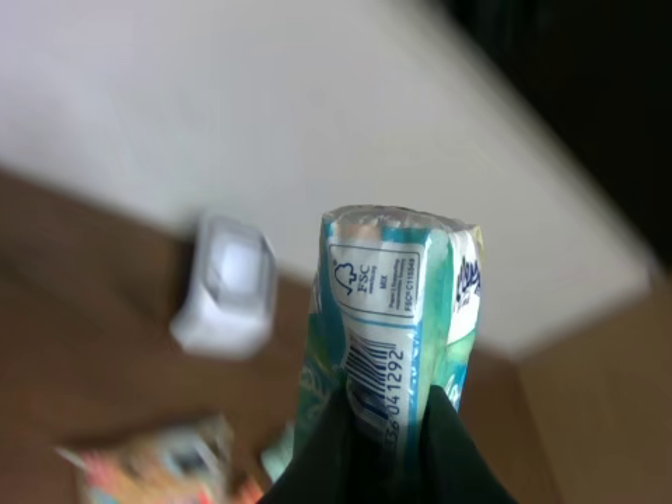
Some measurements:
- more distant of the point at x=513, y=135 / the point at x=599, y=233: The point at x=599, y=233.
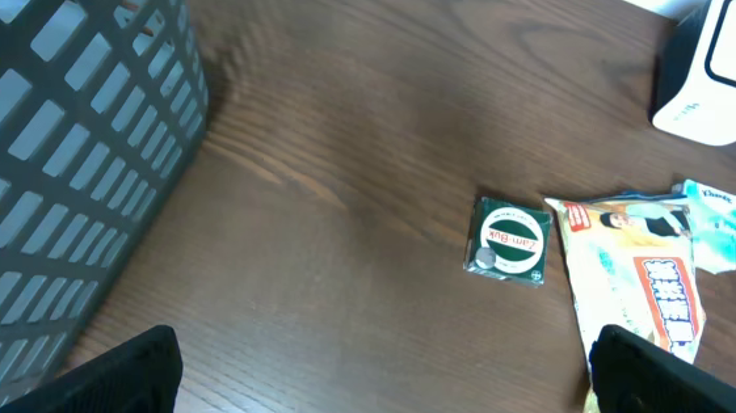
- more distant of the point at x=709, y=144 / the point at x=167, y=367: The point at x=709, y=144.
